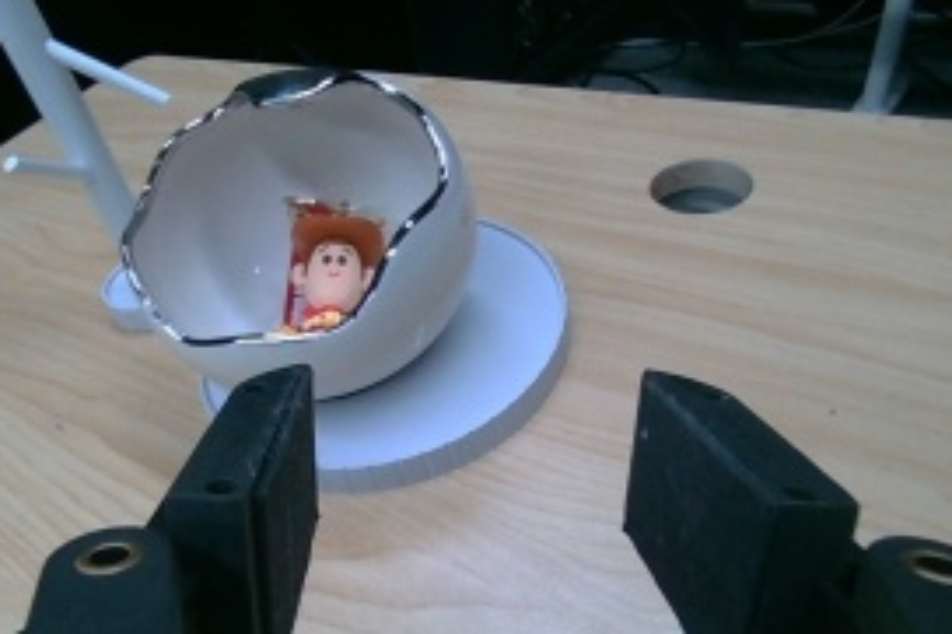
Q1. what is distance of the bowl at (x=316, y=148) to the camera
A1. 33.9 centimeters

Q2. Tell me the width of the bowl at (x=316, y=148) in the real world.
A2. 12.6 centimeters

